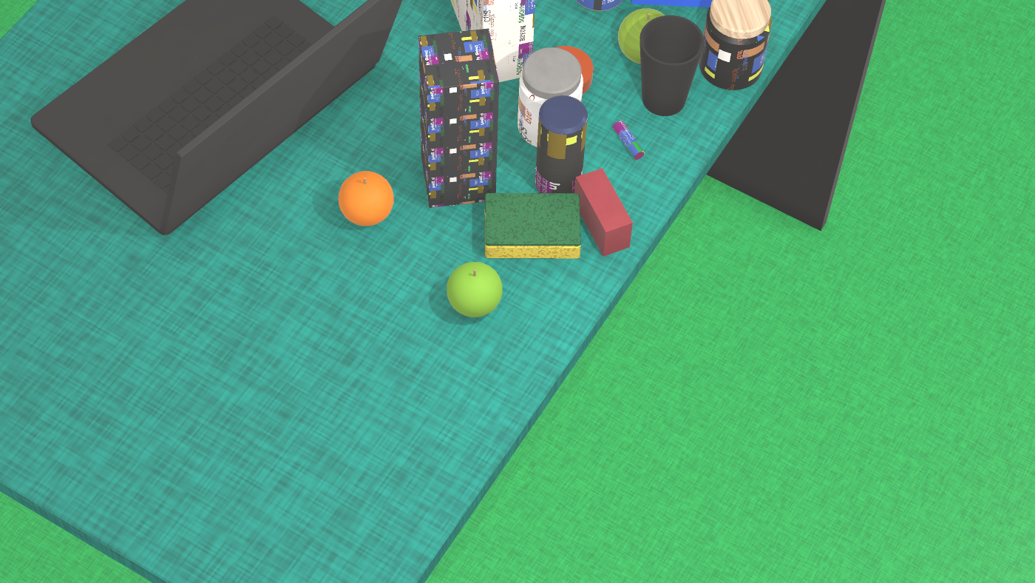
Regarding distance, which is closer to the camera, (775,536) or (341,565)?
(341,565)

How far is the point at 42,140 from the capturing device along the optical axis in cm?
236.3

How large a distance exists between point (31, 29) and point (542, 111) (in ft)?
2.140

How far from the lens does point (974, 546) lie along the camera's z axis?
301.2 centimetres

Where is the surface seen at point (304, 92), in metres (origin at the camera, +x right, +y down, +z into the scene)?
(-0.235, -0.220, 2.279)

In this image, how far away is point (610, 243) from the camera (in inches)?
89.77

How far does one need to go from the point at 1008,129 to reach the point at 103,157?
66.52 inches

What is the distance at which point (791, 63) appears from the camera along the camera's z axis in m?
3.036

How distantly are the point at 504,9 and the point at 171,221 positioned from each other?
44.1cm

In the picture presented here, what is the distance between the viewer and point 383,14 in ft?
7.472

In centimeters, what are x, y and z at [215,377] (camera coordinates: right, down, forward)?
(-32.3, 9.2, 220.1)

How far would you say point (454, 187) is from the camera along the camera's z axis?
230.1 cm

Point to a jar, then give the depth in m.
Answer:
(545, 84), 2.290 m

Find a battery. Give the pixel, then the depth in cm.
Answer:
[628,140], 236.9 cm

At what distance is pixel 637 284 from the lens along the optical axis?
3242 mm

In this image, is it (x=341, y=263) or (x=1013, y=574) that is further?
(x=1013, y=574)

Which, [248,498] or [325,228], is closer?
[248,498]

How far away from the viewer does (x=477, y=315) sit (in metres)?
2.226

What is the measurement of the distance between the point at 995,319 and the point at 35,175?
1580 millimetres
